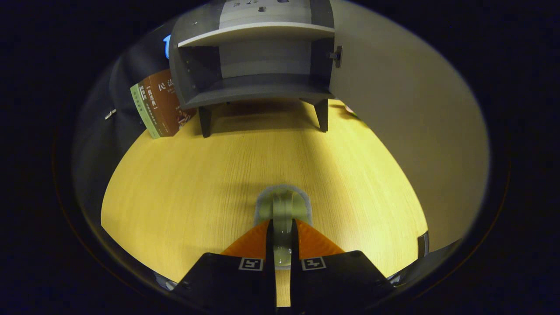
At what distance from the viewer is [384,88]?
118 mm

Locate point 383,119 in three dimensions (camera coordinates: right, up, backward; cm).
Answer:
(12.3, 6.2, -13.8)

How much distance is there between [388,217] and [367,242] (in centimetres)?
7.0

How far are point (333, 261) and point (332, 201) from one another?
0.165 metres

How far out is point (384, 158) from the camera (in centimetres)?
28.9

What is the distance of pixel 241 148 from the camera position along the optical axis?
0.311 metres

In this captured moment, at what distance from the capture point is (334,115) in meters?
0.427

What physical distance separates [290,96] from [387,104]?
0.199 m

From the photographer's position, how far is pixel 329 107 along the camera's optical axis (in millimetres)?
465

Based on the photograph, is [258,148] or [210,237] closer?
[210,237]

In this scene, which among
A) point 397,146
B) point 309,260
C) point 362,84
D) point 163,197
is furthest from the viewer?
point 163,197

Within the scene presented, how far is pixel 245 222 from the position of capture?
0.640 feet

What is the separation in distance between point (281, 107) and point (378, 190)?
0.405 metres

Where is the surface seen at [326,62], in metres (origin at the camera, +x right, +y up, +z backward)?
(0.113, 0.305, -0.277)

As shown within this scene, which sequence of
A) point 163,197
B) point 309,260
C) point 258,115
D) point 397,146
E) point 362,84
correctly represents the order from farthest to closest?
point 258,115, point 163,197, point 362,84, point 397,146, point 309,260

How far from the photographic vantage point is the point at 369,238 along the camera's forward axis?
165 mm

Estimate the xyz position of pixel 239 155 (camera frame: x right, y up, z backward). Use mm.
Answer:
(-94, 17, -294)

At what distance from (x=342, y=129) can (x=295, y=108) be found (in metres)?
0.182

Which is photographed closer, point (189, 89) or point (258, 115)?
point (189, 89)

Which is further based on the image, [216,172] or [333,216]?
[216,172]

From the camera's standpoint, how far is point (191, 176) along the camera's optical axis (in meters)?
0.254

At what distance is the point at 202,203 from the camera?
21.4 cm

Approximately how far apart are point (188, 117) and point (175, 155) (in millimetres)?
224
